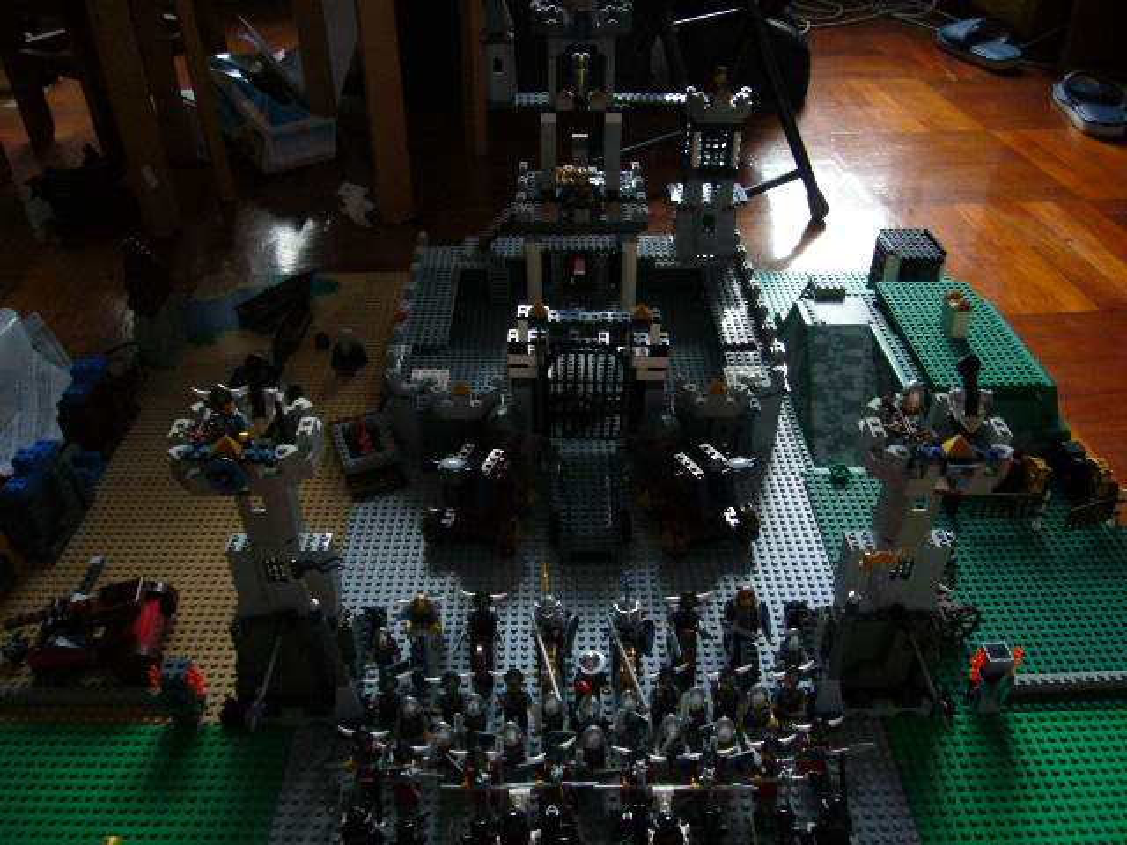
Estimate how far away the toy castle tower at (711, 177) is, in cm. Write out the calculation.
Endpoints: (719, 72), (705, 259)
Actual size ≈ 19.2 cm
Apparent size = √((719 - 705)² + (259 - 72)²) = 188 px
Focal length ≈ 910 px
Distance from the camera = focal length × actual size / apparent size = 910 × 19.2 / 188 = 92.9 cm
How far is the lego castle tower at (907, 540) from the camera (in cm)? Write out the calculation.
Endpoints: (963, 358), (902, 711)
Actual size ≈ 22.2 cm
Apparent size = √((963 - 902)² + (711 - 358)²) = 358 px
Distance from the camera = focal length × actual size / apparent size = 910 × 22.2 / 358 = 56.4 cm
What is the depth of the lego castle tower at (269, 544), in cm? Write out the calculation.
Endpoints: (239, 387), (281, 714)
Actual size ≈ 20.5 cm
Apparent size = √((281 - 239)² + (714 - 387)²) = 330 px
Distance from the camera = focal length × actual size / apparent size = 910 × 20.5 / 330 = 56.5 cm
